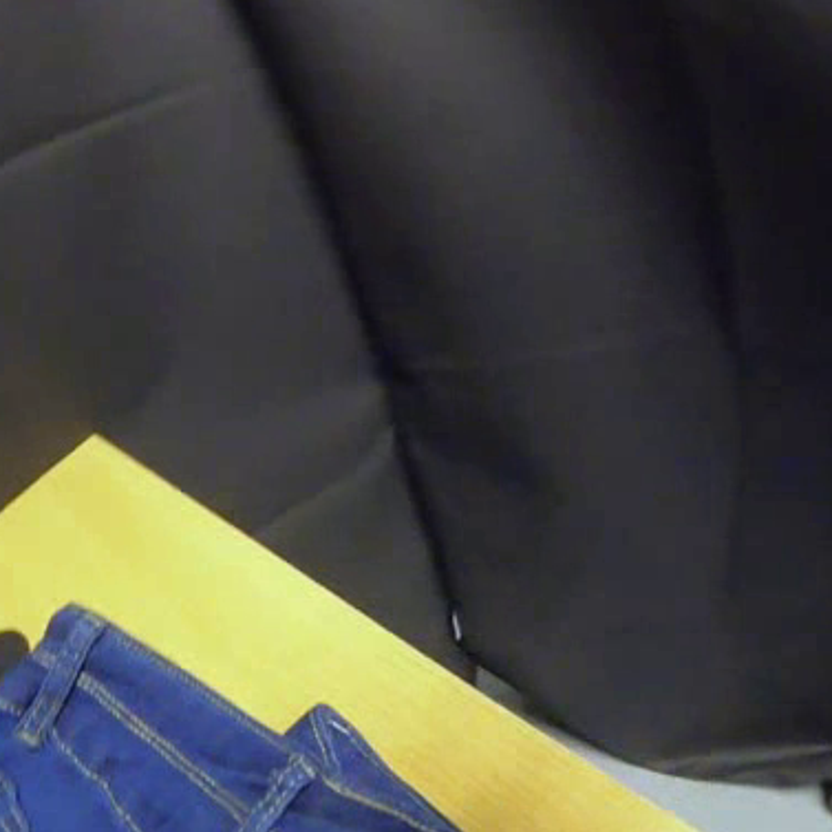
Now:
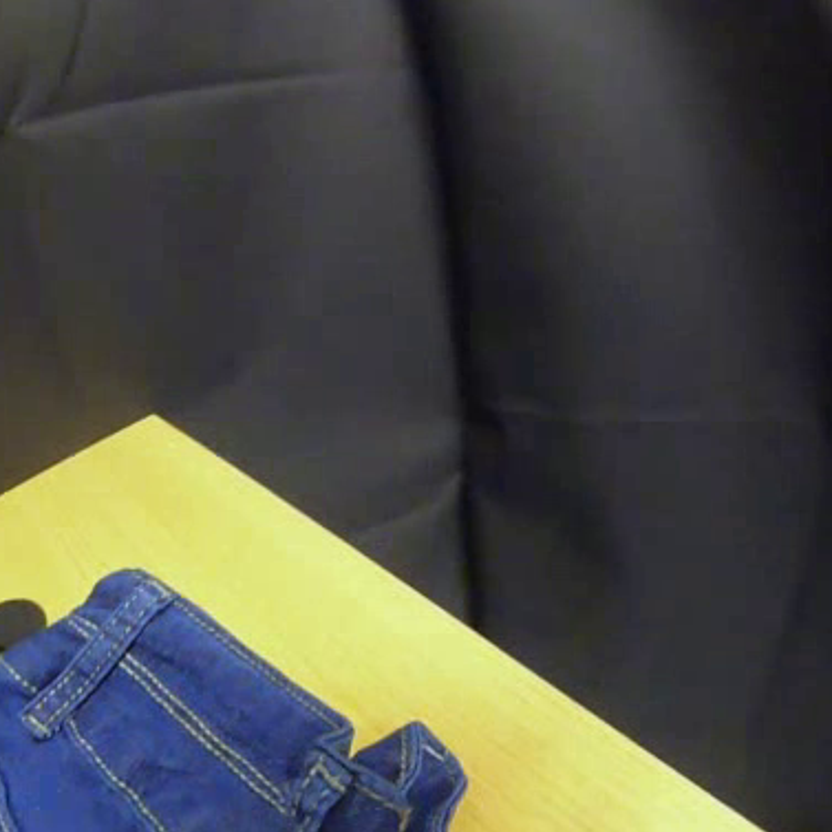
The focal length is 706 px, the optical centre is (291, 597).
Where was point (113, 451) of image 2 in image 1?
[61, 478]
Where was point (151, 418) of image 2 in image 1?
[92, 439]
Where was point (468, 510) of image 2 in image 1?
[408, 459]
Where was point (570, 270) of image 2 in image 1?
[449, 229]
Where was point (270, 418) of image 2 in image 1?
[202, 414]
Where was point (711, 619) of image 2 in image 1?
[656, 530]
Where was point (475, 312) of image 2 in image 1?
[371, 280]
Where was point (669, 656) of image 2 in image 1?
[625, 569]
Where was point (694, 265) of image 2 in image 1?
[564, 207]
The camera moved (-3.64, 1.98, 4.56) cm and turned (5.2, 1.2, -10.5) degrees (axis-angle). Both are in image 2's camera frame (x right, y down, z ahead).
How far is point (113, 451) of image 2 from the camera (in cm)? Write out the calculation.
Match in image 1: (61, 478)
Lens distortion: too large to triangulate
Depth by eye ≈ 37.7 cm
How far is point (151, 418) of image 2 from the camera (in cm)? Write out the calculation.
Match in image 1: (92, 439)
Lens distortion: too large to triangulate
Depth by eye ≈ 39.9 cm
